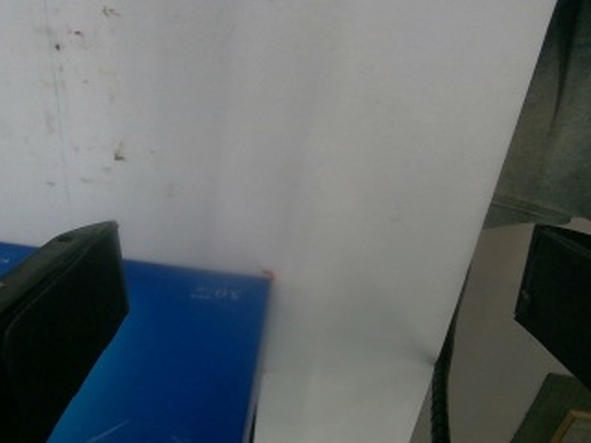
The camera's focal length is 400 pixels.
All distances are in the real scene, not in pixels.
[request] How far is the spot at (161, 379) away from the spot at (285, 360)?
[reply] ~14.5 cm.
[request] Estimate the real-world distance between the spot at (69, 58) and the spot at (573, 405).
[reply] ~151.2 cm.
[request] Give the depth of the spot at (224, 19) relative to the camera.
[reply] ~23.8 cm.
